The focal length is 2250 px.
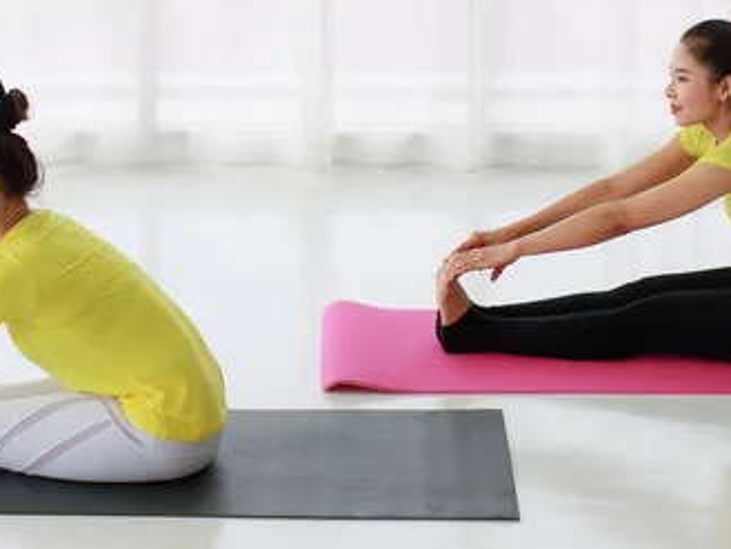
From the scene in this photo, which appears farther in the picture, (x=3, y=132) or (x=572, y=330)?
(x=572, y=330)

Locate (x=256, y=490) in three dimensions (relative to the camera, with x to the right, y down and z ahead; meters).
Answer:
(-0.17, 0.34, 3.50)

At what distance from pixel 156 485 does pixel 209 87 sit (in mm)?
2941

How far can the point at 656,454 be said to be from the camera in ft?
12.3

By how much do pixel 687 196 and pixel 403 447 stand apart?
0.76m

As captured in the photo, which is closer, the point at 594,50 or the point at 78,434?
the point at 78,434

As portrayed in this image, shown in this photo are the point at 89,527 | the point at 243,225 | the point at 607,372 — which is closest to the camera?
the point at 89,527

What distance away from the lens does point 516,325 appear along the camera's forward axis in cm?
431

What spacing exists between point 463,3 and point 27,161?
116 inches

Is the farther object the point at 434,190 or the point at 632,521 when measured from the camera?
the point at 434,190

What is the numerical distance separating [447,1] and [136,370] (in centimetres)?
295

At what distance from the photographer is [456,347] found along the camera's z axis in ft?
14.2

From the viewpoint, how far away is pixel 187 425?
349 centimetres

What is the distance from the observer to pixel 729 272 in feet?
14.5

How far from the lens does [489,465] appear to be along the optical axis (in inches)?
144

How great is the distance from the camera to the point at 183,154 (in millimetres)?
6365

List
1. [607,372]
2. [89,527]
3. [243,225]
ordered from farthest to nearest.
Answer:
[243,225]
[607,372]
[89,527]

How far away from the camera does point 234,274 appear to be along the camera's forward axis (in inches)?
199

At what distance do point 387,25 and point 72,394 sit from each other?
290 cm

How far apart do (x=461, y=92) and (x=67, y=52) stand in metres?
1.11

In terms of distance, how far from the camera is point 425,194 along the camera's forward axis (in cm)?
601

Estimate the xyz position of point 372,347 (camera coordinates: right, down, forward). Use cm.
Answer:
(1, 14, 436)

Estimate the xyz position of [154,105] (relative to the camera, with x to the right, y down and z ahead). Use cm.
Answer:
(-59, -48, 631)
